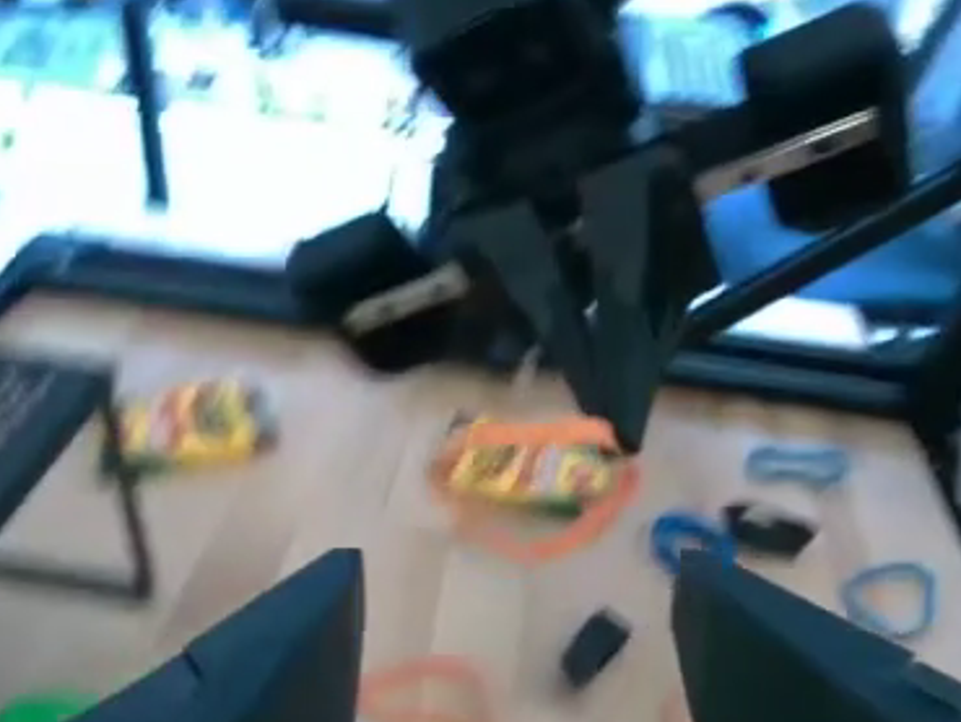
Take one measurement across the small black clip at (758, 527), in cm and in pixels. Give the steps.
Actual size ≈ 5.3 cm
Endpoints: (723, 519), (809, 540)
Size in pixels = √((809 - 723)² + (540 - 519)²) = 89 px
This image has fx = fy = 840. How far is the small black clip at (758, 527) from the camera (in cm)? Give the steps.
Depth = focal length · actual size / size in pixels = 840 · 5.3 / 89 = 50.0 cm
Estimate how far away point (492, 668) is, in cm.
44.4
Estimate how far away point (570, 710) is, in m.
0.429
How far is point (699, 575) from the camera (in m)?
0.098
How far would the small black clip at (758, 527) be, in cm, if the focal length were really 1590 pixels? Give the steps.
Depth = focal length · actual size / size in pixels = 1590 · 5.3 / 89 = 94.7 cm
